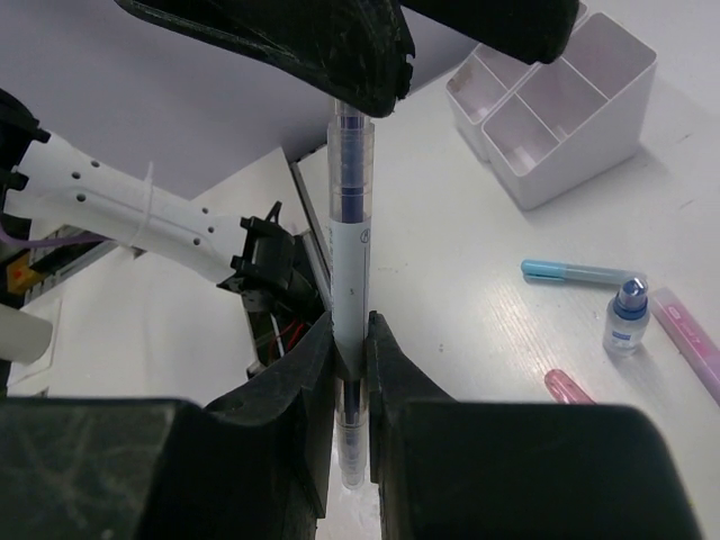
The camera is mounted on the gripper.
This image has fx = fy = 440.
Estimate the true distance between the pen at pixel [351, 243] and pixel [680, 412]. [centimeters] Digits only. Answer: 40.8
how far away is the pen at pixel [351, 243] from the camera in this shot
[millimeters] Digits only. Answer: 105
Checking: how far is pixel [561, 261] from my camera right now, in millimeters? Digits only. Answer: 477
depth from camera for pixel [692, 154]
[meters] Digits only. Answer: 0.475
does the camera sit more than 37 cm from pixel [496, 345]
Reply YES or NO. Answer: YES
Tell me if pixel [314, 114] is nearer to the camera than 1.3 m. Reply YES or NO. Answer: YES
